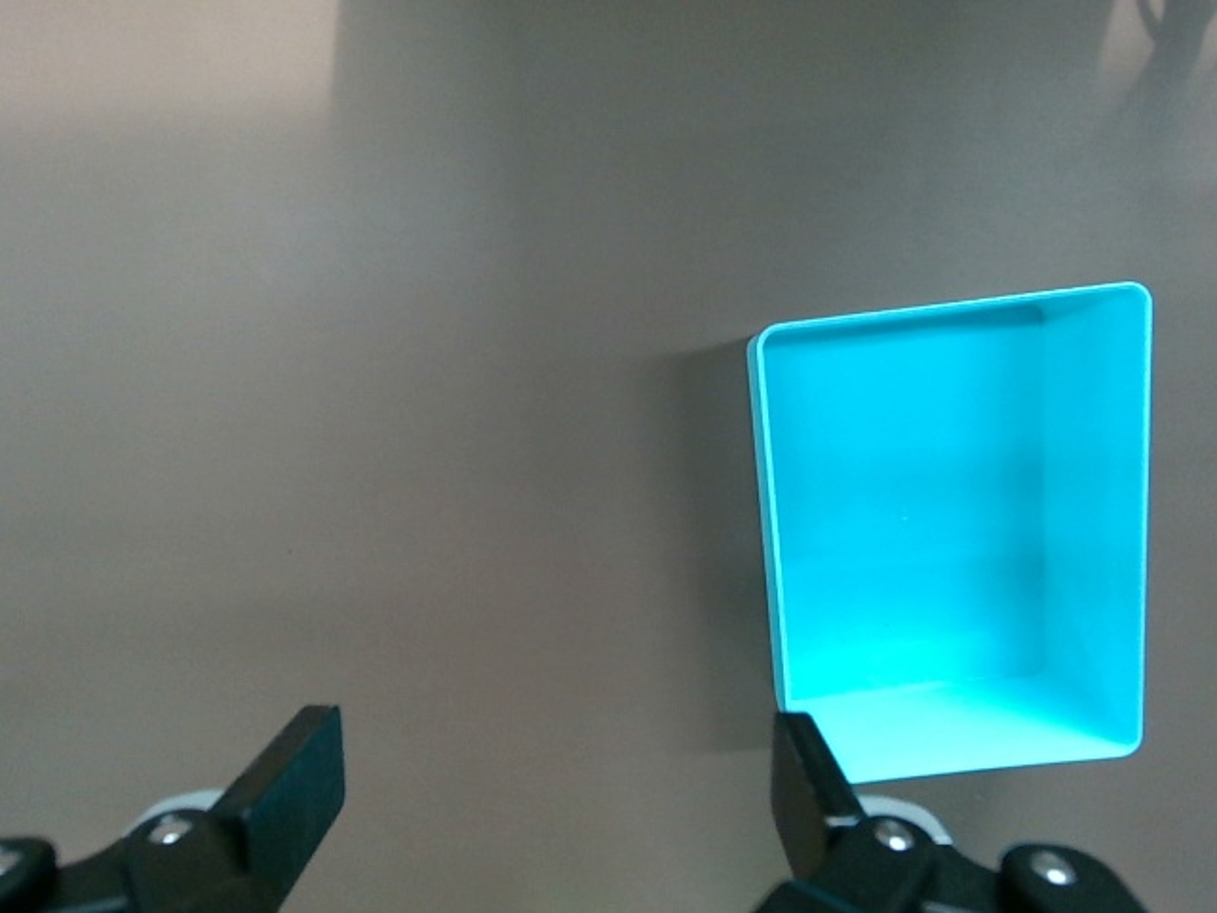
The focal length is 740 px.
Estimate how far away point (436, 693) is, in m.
0.61
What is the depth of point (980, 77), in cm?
51.3
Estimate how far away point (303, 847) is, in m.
0.13
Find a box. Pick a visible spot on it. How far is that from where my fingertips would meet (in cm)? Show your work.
Where the fingertips would meet: pixel (564, 727), depth ≈ 16.4 cm
Box: pixel (953, 451), depth ≈ 56.1 cm
Ahead = object depth - fingertip depth = 56.1 - 16.4 = 39.7 cm
Right of the fingertips ≈ 27.1 cm
Down from the fingertips ≈ -6.6 cm
Total distance = sqrt(ahead^2 + right^2 + down^2) = sqrt(39.7^2 + 27.1^2 + (-6.6)^2) = 48.5 cm
